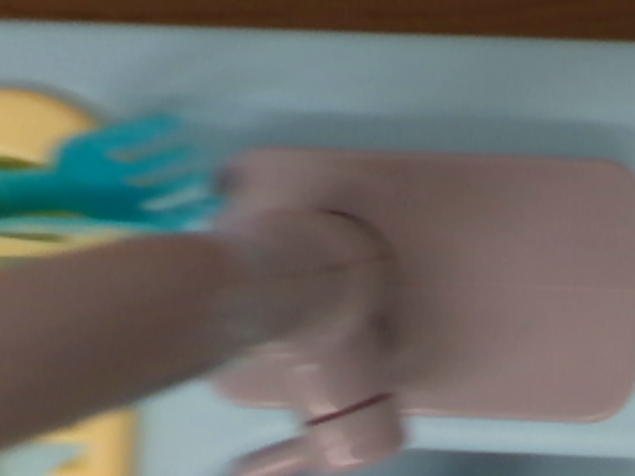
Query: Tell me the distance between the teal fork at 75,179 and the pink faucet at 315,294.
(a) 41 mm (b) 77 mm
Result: (b) 77 mm
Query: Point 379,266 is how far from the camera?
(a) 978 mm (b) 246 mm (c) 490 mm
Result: (b) 246 mm
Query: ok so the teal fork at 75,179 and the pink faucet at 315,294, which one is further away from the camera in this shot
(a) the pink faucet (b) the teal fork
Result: (b) the teal fork
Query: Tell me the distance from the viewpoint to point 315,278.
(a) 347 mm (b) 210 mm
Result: (b) 210 mm
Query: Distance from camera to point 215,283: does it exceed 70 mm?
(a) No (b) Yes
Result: (b) Yes
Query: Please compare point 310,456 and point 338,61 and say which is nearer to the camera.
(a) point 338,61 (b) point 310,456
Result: (b) point 310,456
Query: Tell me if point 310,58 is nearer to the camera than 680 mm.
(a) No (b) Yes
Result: (b) Yes
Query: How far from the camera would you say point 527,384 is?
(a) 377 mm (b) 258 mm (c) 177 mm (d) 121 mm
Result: (b) 258 mm
